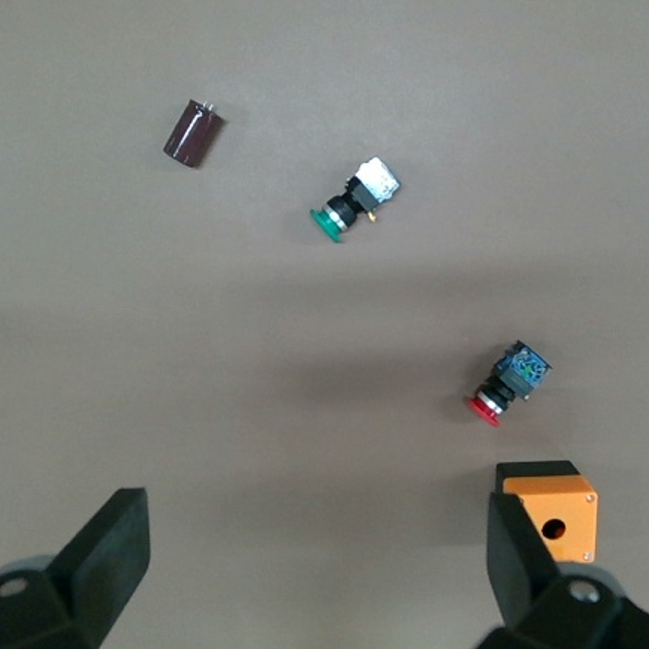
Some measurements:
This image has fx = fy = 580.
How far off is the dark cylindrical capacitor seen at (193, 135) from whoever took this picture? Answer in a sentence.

The camera's distance to the dark cylindrical capacitor seen at (193, 135) comes out to 49.3 cm.

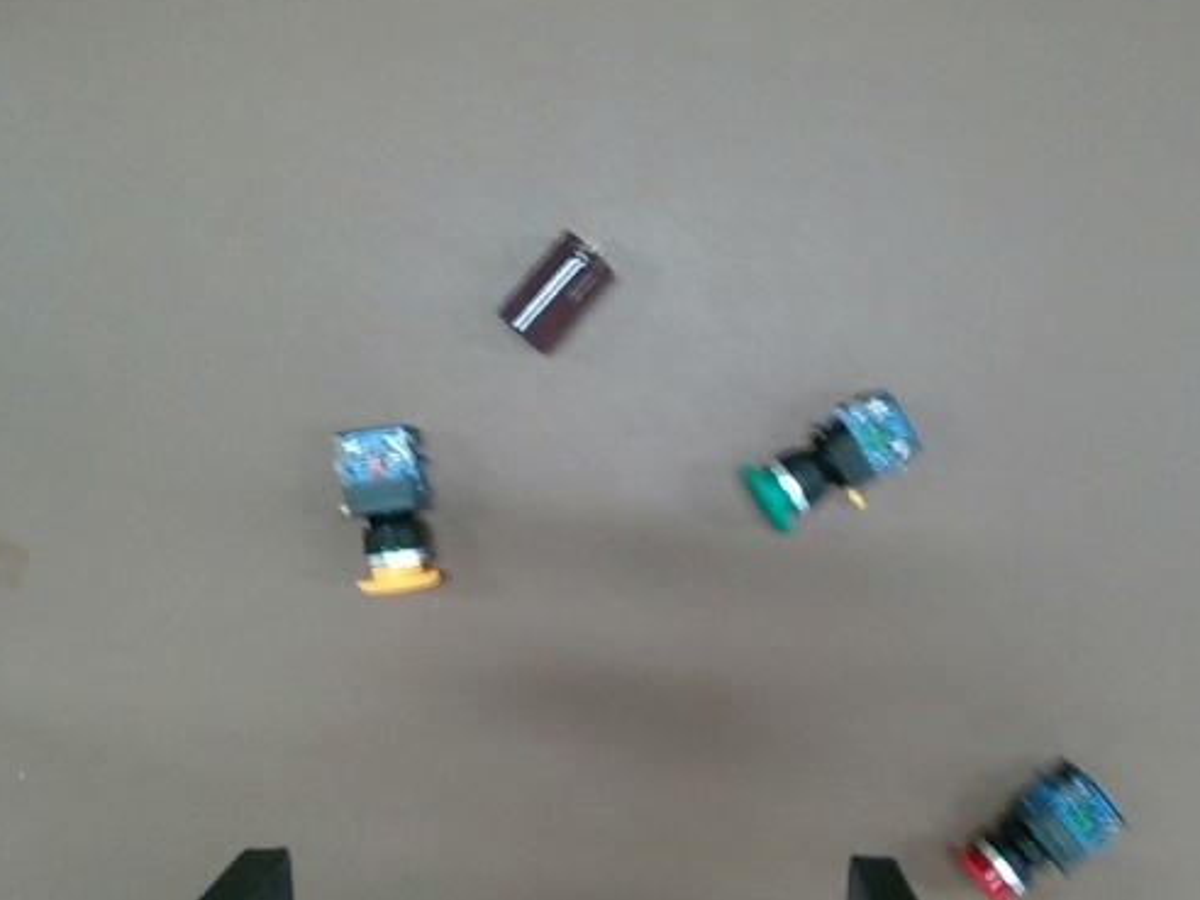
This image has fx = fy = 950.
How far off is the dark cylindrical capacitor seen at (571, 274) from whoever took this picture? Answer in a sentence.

The camera's distance to the dark cylindrical capacitor seen at (571, 274) comes out to 43.2 cm.

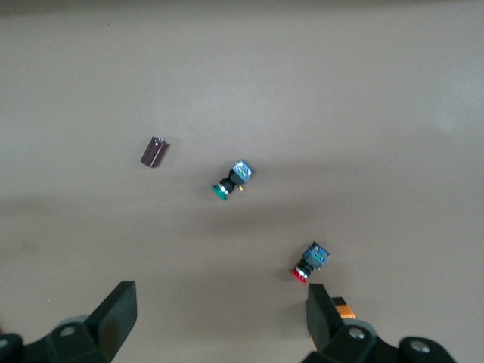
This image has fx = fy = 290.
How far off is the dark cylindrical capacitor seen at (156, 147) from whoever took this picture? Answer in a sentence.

The camera's distance to the dark cylindrical capacitor seen at (156, 147) comes out to 52.3 cm.

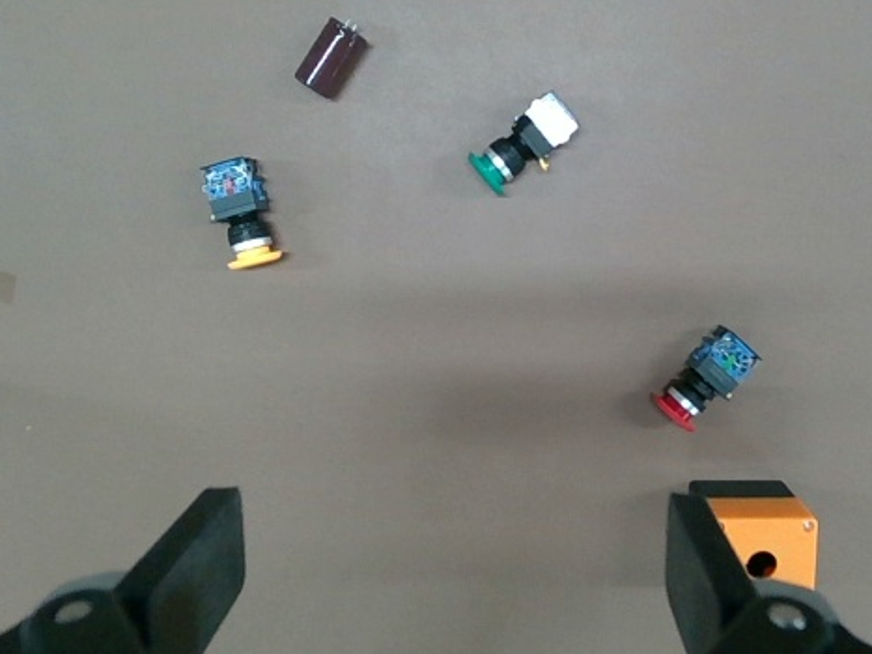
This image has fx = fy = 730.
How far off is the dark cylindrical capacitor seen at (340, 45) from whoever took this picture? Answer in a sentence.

The camera's distance to the dark cylindrical capacitor seen at (340, 45) comes out to 51.1 cm.

